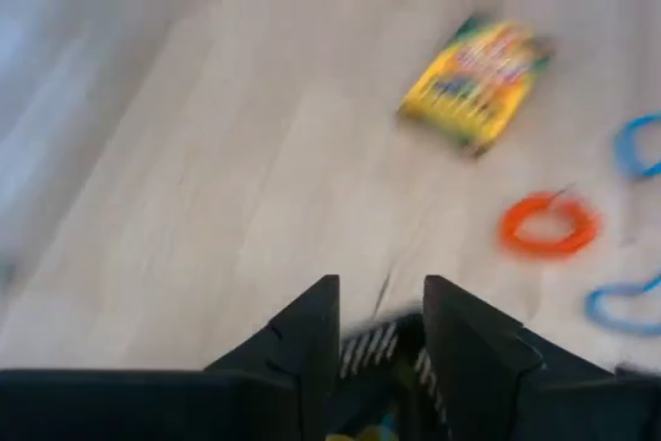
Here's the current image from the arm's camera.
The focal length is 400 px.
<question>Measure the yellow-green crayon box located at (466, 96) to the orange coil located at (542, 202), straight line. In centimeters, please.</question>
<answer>About 9.3 centimeters</answer>
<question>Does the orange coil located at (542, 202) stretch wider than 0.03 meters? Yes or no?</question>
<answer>Yes</answer>
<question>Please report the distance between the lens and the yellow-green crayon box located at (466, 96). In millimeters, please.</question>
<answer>About 285 millimeters</answer>
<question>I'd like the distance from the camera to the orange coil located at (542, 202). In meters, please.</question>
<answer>About 0.254 meters</answer>
